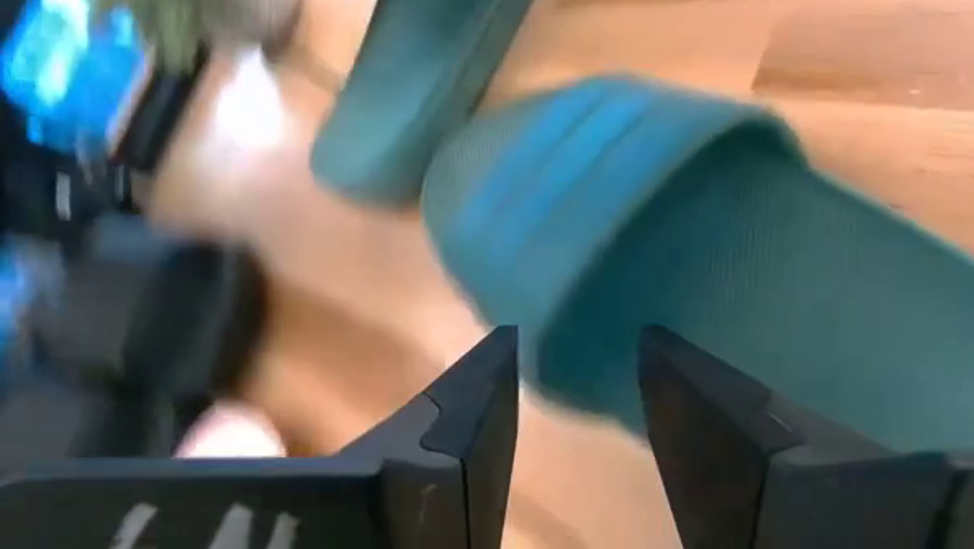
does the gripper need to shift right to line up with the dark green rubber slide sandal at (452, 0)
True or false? False
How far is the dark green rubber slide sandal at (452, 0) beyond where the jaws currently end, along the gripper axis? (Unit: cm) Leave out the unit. 21.8
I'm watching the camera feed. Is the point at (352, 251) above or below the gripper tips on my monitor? Above
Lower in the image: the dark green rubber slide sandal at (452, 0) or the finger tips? The finger tips
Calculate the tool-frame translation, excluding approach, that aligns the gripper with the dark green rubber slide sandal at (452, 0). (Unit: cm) left 5.3, up 8.4
